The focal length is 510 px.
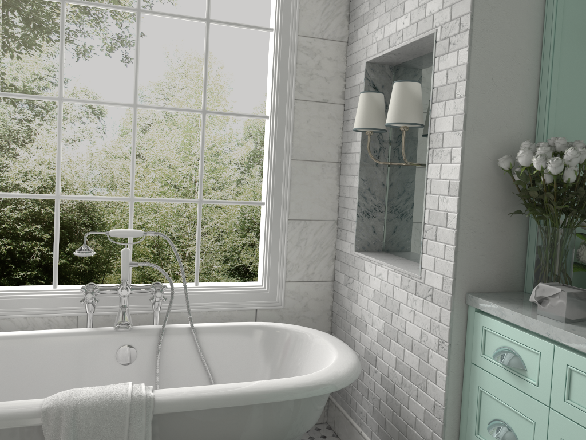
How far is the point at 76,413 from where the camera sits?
1.71 m

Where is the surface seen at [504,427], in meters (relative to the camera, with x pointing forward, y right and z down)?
(1.86, 0.77, 0.84)

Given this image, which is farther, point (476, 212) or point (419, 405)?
point (419, 405)

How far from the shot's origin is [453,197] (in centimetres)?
208

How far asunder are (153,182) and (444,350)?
6370mm

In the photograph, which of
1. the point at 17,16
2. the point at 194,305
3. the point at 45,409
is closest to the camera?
the point at 45,409

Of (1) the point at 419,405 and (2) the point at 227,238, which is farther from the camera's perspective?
(2) the point at 227,238

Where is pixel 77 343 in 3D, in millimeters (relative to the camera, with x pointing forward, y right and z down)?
(2503, -1064, 714)

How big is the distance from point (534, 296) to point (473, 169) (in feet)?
1.81

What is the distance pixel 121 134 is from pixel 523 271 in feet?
21.6

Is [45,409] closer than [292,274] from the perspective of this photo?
Yes

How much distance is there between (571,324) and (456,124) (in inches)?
33.8

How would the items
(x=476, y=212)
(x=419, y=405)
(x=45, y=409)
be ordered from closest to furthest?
1. (x=45, y=409)
2. (x=476, y=212)
3. (x=419, y=405)

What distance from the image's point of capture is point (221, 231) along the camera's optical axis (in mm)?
8145

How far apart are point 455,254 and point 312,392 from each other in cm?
80

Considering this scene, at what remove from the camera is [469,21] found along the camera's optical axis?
6.63 feet

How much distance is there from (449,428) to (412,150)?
1.36 metres

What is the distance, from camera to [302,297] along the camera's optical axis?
10.4ft

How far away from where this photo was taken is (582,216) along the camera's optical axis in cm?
188

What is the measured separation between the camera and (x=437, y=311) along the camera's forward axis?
2.16 meters

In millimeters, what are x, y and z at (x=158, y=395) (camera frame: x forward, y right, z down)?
(1866, -496, 722)

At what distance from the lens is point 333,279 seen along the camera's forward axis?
323cm

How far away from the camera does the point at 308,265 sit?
316 centimetres
